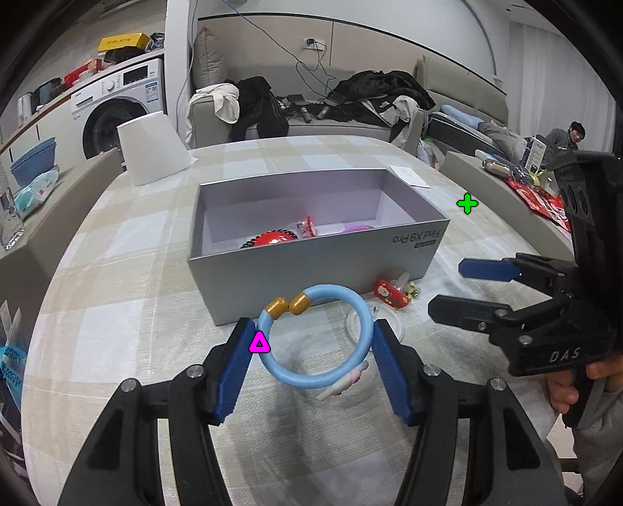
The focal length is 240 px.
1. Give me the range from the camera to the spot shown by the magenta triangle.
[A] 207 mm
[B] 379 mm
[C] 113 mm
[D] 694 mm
C
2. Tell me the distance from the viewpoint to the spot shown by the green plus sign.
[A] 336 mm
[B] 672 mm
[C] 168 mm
A
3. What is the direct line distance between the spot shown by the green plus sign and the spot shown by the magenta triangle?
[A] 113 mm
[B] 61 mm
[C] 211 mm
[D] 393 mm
D
